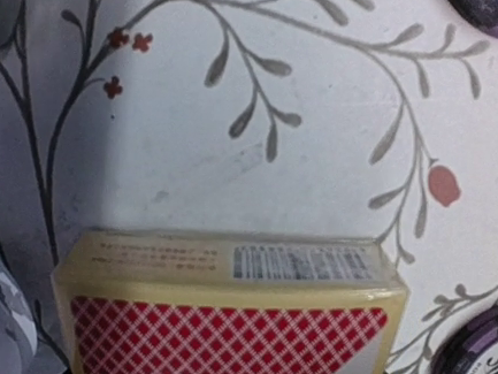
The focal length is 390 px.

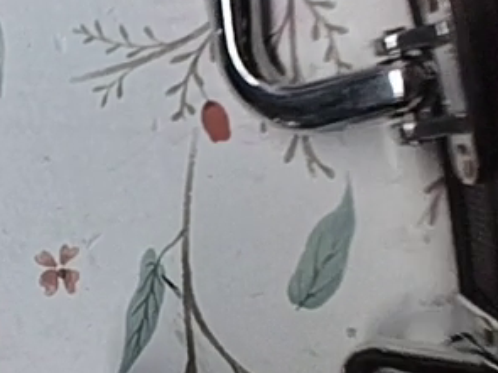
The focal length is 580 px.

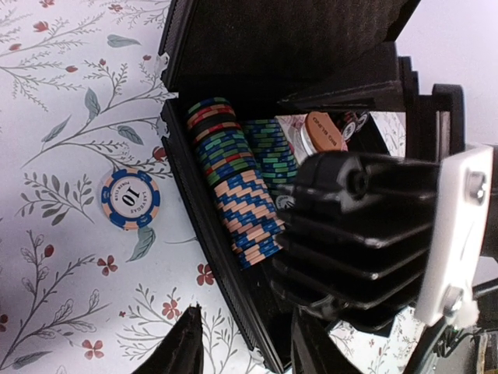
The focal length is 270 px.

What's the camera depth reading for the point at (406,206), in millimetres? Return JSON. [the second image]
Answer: {"value_mm": 118}
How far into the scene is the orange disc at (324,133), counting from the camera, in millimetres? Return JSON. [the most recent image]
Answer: {"value_mm": 246}
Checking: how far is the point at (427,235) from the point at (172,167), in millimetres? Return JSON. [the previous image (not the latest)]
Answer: {"value_mm": 55}
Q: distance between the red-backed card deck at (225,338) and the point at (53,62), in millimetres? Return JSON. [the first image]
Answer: {"value_mm": 62}
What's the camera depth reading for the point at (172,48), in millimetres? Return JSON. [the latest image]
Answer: {"value_mm": 149}
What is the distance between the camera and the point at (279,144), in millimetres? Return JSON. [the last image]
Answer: {"value_mm": 200}
